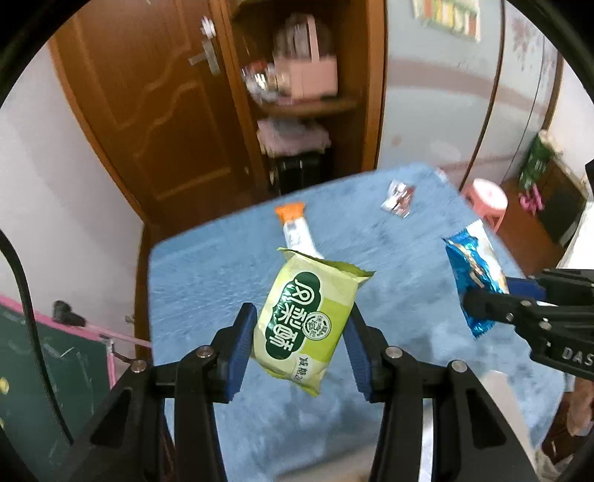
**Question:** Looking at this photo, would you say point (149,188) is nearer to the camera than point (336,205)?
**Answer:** No

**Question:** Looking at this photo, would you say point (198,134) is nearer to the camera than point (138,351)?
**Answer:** No

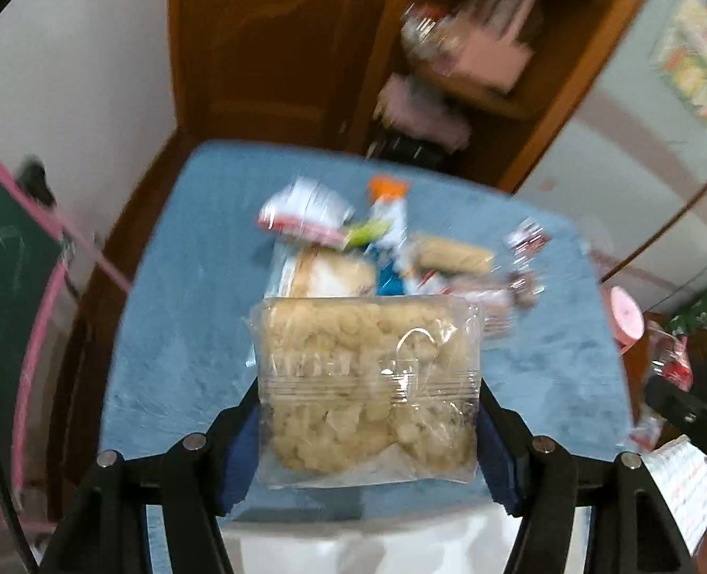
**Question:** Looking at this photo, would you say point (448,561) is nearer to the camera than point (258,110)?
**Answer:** Yes

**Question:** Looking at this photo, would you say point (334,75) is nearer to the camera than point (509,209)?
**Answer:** No

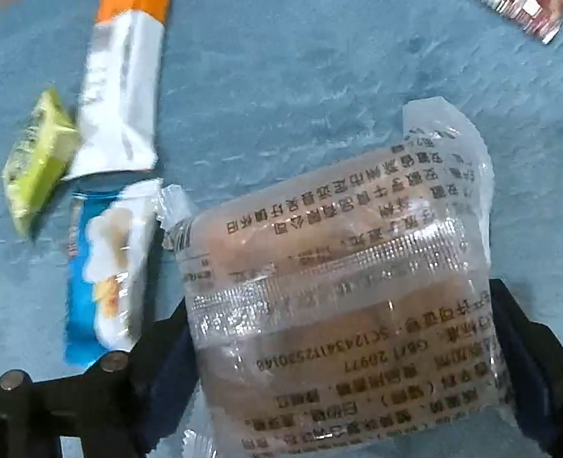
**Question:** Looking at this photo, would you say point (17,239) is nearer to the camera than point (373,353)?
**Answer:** No

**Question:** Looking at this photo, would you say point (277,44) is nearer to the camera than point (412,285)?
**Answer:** No

